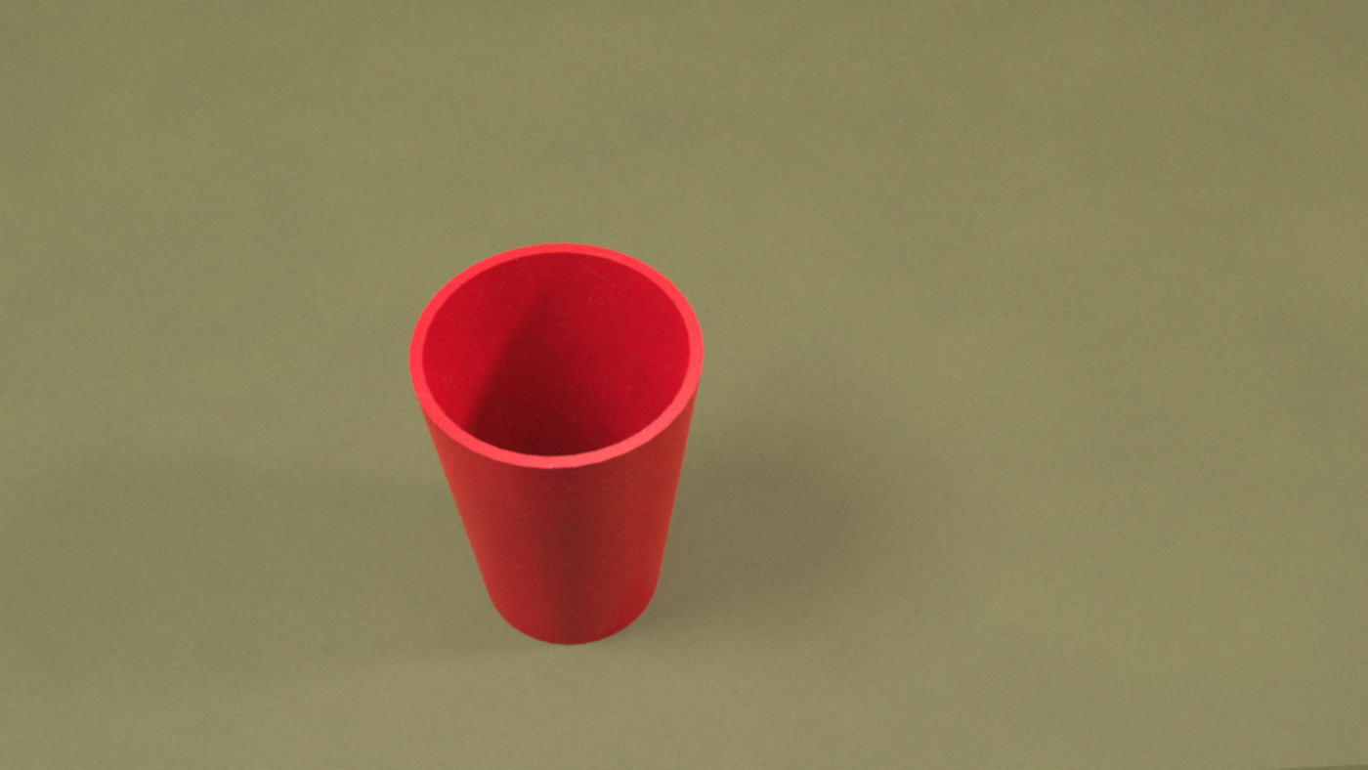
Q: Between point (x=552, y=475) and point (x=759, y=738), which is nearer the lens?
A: Point (x=552, y=475).
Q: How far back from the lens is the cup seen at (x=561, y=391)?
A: 44.6 cm.
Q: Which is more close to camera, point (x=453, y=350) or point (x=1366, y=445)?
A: Point (x=453, y=350).
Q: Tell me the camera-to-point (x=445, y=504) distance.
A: 47.9 cm.
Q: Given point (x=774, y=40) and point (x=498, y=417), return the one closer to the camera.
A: Point (x=498, y=417).
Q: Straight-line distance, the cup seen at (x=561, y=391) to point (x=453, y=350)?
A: 4.2 cm.
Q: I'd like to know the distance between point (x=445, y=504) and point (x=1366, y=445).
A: 26.9 cm.
